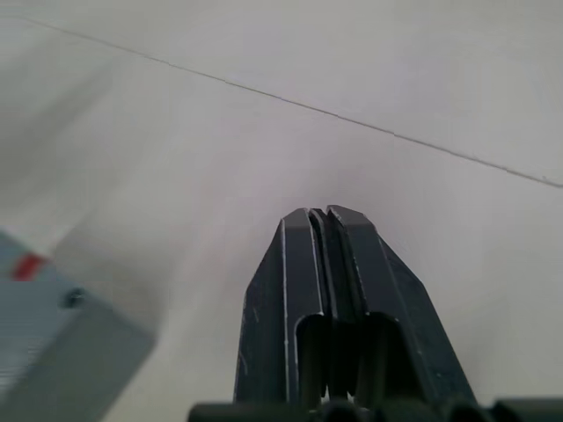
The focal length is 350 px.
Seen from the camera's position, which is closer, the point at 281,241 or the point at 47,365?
the point at 281,241

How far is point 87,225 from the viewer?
210 millimetres

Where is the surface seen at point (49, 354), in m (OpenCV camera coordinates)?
(-0.078, 0.050, 0.115)

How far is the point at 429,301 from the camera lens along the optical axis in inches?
2.46

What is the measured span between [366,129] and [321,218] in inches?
6.31

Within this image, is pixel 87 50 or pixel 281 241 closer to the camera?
pixel 281 241

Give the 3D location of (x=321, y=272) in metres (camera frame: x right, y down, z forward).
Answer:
(0.008, 0.013, 0.066)

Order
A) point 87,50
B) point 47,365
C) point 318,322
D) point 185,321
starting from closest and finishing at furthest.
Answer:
point 318,322 → point 47,365 → point 185,321 → point 87,50

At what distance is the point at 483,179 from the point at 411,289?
0.499ft

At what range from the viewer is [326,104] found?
245 millimetres

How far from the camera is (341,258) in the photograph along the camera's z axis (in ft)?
0.228

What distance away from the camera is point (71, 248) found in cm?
20.2

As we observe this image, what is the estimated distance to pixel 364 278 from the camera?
0.063m

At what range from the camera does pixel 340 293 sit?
0.063m

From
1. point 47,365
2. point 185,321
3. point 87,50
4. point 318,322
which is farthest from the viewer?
point 87,50

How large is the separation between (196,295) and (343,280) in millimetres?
123

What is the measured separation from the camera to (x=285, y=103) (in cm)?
25.3

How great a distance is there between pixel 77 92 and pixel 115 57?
2.06 inches

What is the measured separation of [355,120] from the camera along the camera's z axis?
230 millimetres

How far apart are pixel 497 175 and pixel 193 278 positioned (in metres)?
0.172

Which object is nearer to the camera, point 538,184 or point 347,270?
point 347,270

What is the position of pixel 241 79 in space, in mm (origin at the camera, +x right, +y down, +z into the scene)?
(-31, -102, 276)

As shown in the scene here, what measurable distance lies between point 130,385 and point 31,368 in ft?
0.178
